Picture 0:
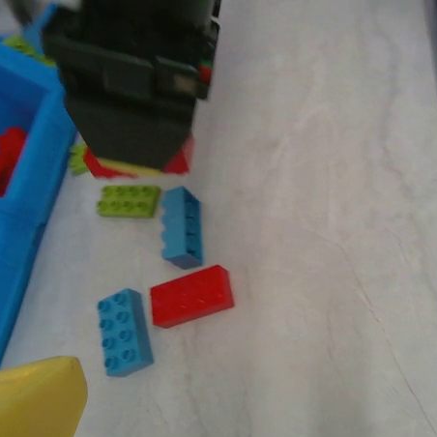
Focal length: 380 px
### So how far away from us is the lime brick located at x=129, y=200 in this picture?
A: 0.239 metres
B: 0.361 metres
B

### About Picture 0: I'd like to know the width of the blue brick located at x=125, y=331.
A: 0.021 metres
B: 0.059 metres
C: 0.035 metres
C

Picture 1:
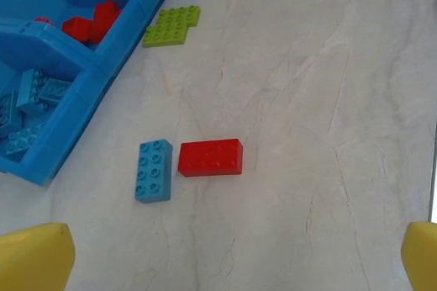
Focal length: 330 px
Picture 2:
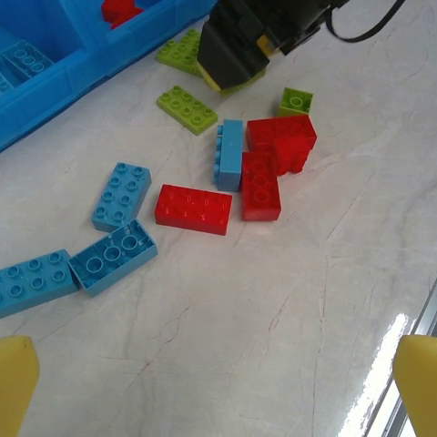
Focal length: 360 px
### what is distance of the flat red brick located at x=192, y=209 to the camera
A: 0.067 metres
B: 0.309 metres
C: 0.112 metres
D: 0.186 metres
B

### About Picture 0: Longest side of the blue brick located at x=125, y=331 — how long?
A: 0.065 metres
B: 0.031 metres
A

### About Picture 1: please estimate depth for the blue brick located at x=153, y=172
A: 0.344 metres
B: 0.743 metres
A

